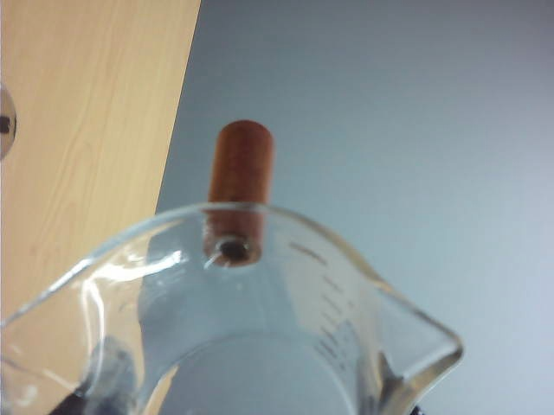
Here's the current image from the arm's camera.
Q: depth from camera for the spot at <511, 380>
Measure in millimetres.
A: The spot at <511, 380> sits about 798 millimetres away.
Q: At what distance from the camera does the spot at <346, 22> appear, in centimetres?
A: It's roughly 79.5 centimetres from the lens.
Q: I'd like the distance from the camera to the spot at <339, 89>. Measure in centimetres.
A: Maybe 79.6 centimetres.
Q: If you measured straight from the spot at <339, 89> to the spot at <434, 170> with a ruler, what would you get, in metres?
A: My estimate is 0.252 metres.
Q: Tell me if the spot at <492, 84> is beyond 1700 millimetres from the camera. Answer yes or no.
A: No
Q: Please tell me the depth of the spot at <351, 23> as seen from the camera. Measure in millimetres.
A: Roughly 795 millimetres.
